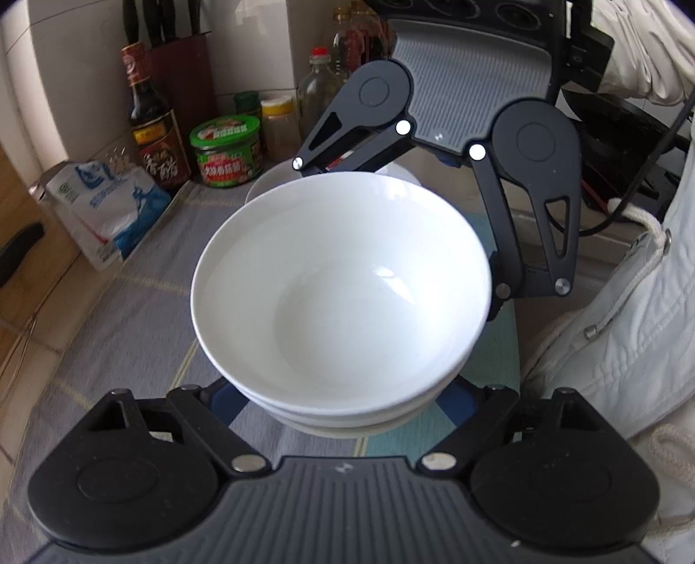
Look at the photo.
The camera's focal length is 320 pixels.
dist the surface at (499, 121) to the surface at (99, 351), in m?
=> 0.362 meters
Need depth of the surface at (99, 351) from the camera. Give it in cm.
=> 24.5 centimeters
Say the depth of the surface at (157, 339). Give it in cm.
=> 25.6 centimeters
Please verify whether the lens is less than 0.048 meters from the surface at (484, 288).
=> Nope
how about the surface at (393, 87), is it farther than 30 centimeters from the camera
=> Nope
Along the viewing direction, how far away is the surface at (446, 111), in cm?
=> 13.9 centimeters
